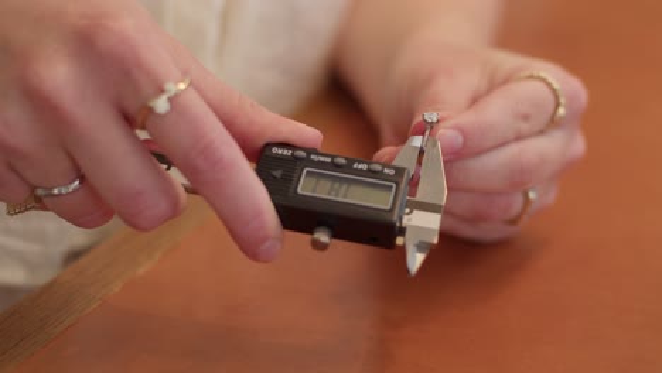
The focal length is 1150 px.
Calculate the distance from the digital caliper at <358, 195> to the silver ring at <58, 190>. Report lengths in m. A rough figure will do. Answer: 0.10 m
Distance of the silver ring at <58, 190> from the lens, in m? A rough figure will do. Answer: 0.39 m
